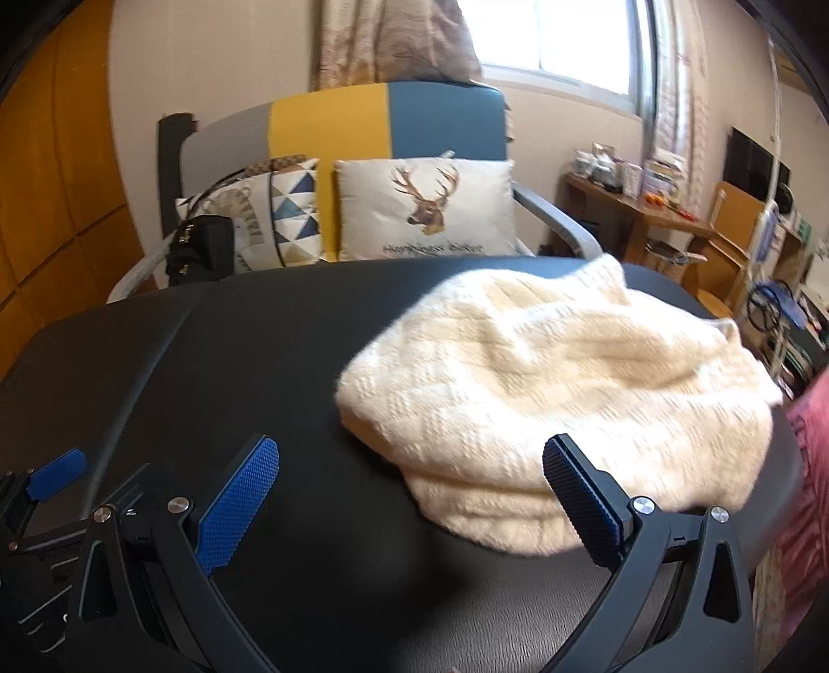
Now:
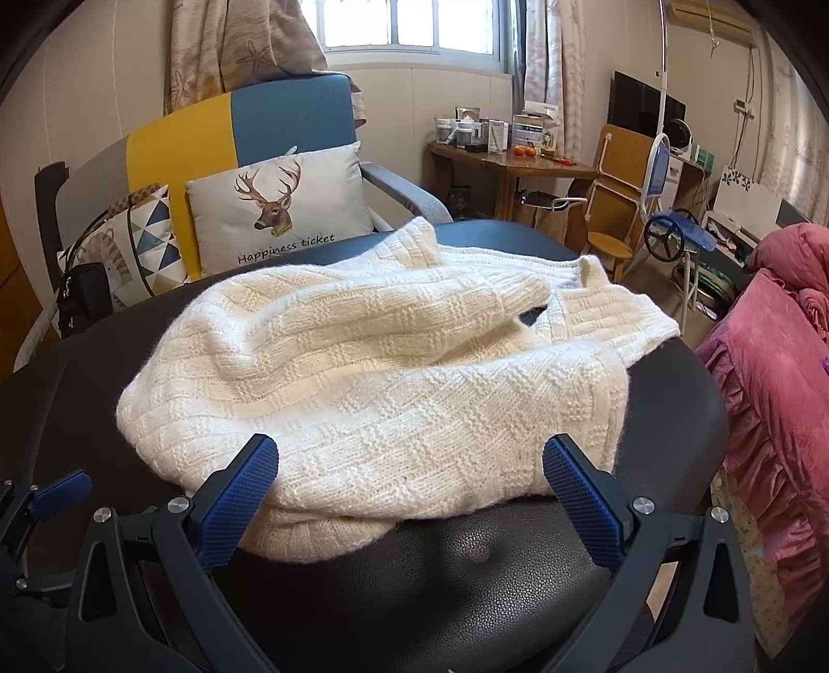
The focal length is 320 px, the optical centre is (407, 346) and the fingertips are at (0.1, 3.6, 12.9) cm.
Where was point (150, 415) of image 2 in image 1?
[417, 393]
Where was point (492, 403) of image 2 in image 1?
[705, 426]
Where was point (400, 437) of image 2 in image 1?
[657, 443]
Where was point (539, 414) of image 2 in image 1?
[728, 439]
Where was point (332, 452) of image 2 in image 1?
[618, 449]
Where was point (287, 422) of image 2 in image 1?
[564, 420]
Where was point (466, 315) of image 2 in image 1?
[682, 355]
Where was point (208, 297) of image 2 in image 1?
[469, 284]
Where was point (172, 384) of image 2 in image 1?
[446, 364]
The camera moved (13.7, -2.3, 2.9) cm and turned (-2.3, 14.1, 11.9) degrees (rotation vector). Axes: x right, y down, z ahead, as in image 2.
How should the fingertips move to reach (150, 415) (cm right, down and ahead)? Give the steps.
In image 1: (417, 393)
Lens distortion: too large to triangulate
Estimated depth ≈ 16.0 cm
Right of the camera ≈ -17.3 cm
Down from the camera ≈ 4.6 cm
From the fingertips = (right, down, depth) - fingertips = (-17.3, 4.6, 16.0) - (0.1, 3.6, 12.9) = (-17.4, 1.0, 3.1) cm
Between the fingers? no
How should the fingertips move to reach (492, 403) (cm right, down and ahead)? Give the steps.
In image 1: (705, 426)
Lens distortion: too large to triangulate
Estimated depth ≈ 17.6 cm
Right of the camera ≈ 4.9 cm
Down from the camera ≈ 3.2 cm
From the fingertips = (right, down, depth) - fingertips = (4.9, 3.2, 17.6) - (0.1, 3.6, 12.9) = (4.8, -0.4, 4.7) cm
Between the fingers? no
